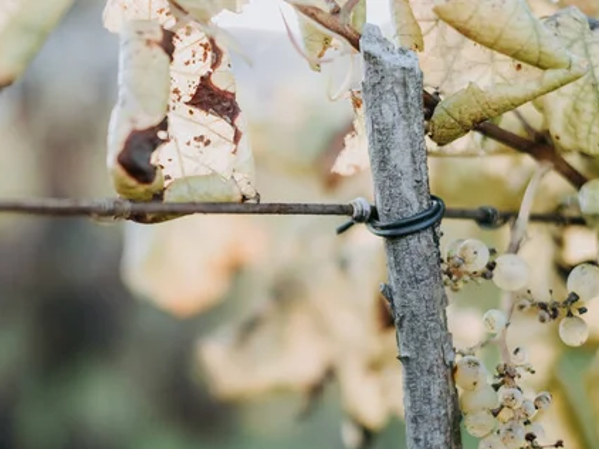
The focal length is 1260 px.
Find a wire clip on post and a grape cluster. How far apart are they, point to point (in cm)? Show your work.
Wire clip on post: pixel (393, 226), depth ≈ 44.3 cm
Grape cluster: pixel (503, 388), depth ≈ 46.4 cm
Offset in the image plane ≈ 7.2 cm
Depth offset = 46.4 - 44.3 = 2.1 cm
Straight-line distance = √(offset in the image plane² + depth offset²) = √(7.2² + 2.1²) = 7.5 cm
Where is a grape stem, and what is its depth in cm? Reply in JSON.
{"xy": [527, 208], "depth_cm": 50.3}
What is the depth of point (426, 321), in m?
0.444
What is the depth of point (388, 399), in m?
0.746
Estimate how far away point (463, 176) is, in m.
0.662
